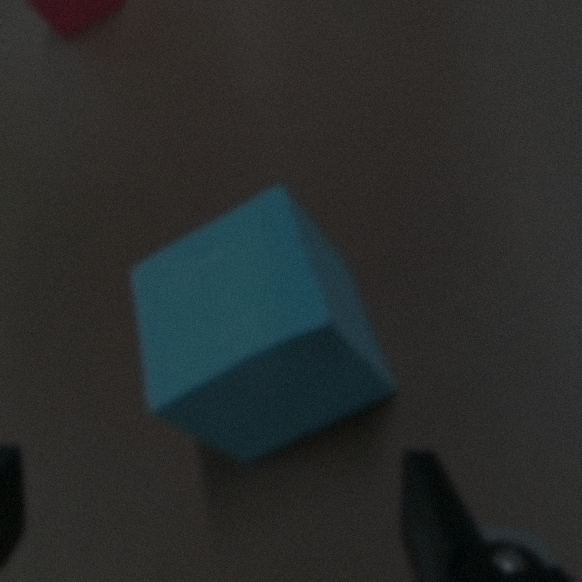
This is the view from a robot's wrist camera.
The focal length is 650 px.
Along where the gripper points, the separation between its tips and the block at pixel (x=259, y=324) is 3 cm.
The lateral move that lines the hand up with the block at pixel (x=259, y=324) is 1 cm to the right.
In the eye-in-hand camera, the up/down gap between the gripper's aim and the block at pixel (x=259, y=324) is 3 cm up.
